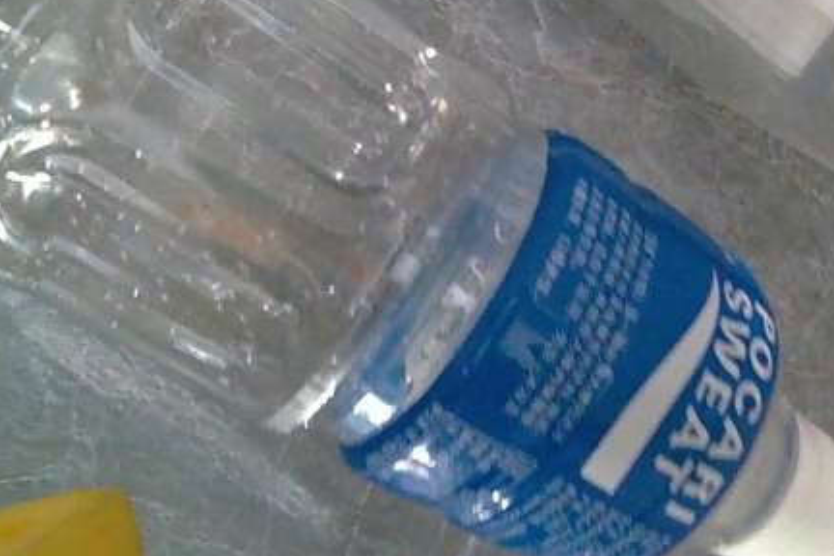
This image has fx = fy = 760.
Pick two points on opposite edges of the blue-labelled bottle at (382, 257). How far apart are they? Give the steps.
Actual size ≈ 8.3 cm
Edge pixels: (289, 432), (478, 78)
Size in pixels = sqrt((478 - 289)^2 + (432 - 78)^2) = 401 px
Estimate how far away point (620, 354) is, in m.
0.098
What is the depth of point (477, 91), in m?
0.151
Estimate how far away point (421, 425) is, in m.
0.094
